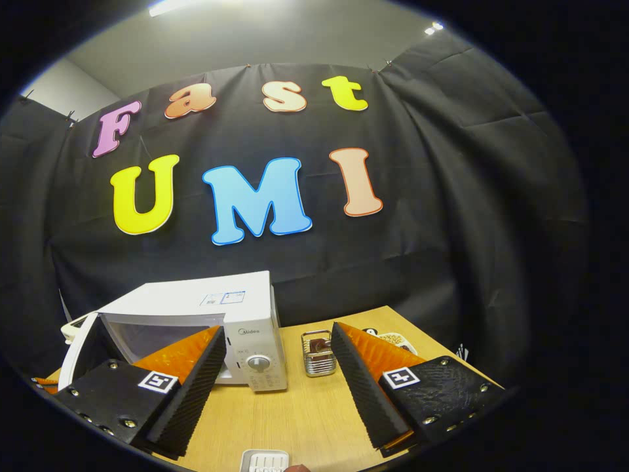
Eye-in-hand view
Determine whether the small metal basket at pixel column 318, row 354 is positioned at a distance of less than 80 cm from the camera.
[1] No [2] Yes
[2]
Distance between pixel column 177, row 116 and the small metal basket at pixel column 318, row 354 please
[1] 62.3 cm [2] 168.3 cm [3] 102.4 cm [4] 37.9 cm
[3]
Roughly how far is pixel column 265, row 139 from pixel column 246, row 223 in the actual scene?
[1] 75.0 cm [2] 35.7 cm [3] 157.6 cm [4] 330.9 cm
[2]
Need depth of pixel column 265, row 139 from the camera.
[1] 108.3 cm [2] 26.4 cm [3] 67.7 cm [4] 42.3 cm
[3]
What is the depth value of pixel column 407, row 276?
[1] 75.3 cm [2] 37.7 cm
[1]
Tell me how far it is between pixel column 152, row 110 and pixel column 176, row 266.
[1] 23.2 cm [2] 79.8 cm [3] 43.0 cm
[2]
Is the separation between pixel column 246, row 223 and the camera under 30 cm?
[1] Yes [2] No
[2]
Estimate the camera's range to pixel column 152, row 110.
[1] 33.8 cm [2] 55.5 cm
[2]
